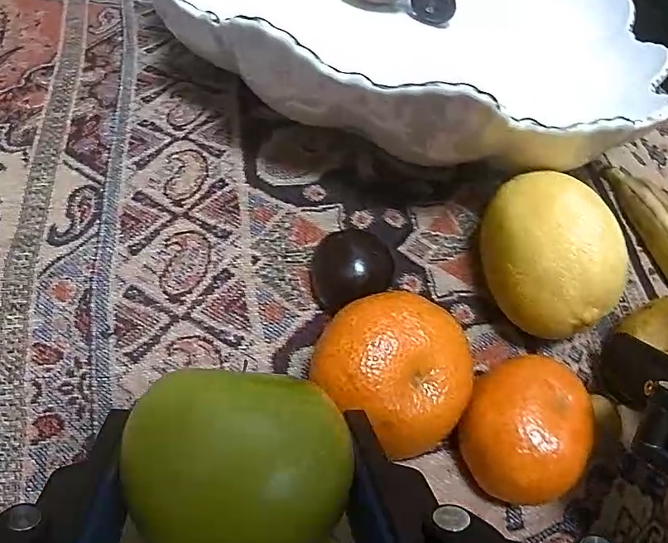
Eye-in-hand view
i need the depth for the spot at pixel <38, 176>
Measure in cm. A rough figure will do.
Along the camera's viewing axis, the spot at pixel <38, 176> is 18 centimetres out.

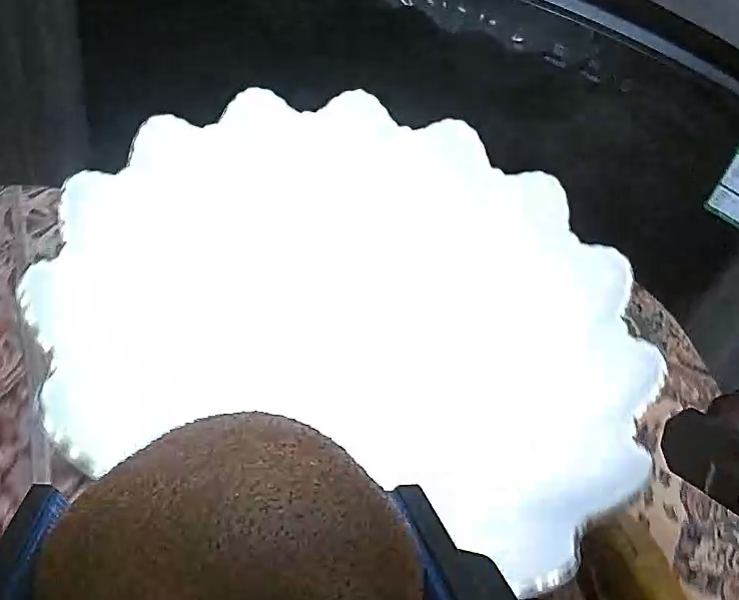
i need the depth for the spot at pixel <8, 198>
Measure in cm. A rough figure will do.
Along the camera's viewing axis, the spot at pixel <8, 198> is 34 centimetres out.

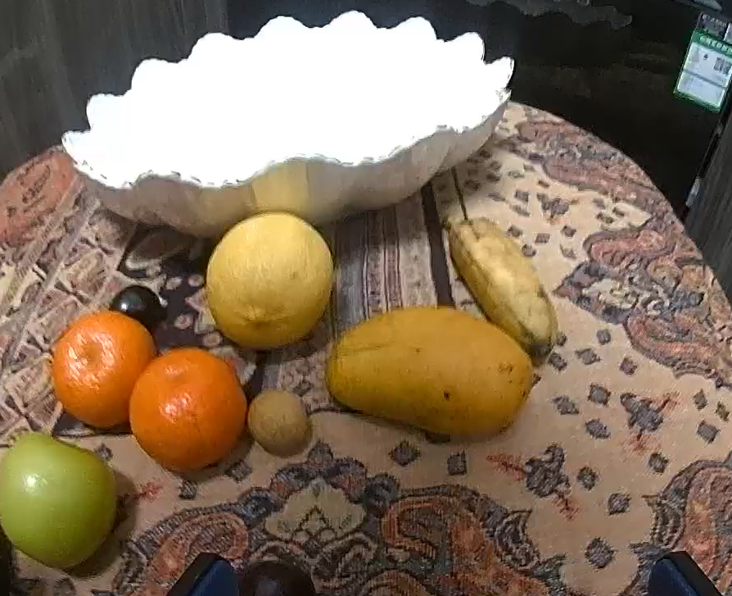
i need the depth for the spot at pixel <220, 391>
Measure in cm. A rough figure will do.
Along the camera's viewing axis, the spot at pixel <220, 391> is 17 centimetres out.

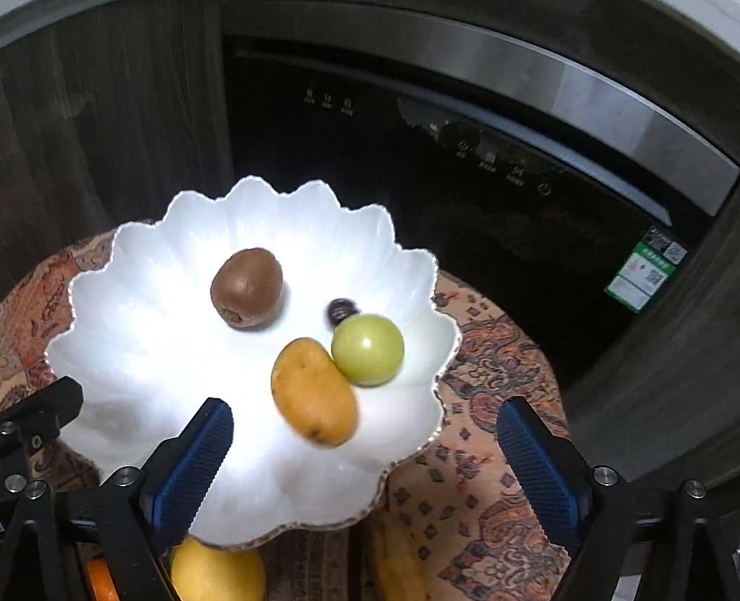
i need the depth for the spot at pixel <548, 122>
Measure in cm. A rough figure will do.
Along the camera's viewing axis, the spot at pixel <548, 122> is 24 centimetres out.

